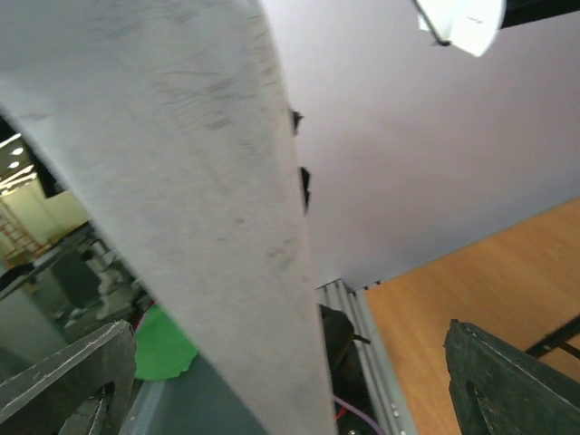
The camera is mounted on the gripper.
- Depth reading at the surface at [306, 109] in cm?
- Close to 69.9 centimeters.
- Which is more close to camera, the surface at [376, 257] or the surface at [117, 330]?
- I'd say the surface at [117, 330].
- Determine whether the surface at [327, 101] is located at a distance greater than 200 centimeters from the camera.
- no
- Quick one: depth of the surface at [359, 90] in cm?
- About 69.3 centimeters.
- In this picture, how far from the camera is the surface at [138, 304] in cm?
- 137.5 centimeters.
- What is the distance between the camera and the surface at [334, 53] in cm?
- Somewhere near 66.1 centimeters.
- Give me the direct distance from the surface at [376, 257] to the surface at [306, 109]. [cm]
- ~37.5 centimeters
